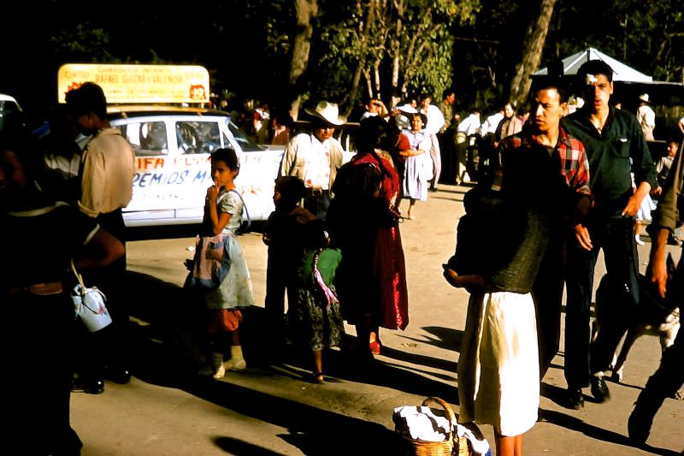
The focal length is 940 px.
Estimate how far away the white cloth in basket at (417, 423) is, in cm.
456.6
